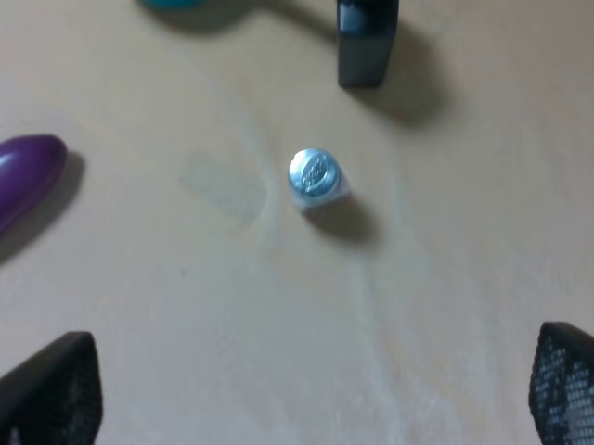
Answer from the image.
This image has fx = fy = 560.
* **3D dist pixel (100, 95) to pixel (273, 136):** 135mm
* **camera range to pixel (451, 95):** 415mm
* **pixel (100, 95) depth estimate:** 431mm
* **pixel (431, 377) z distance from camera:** 406mm
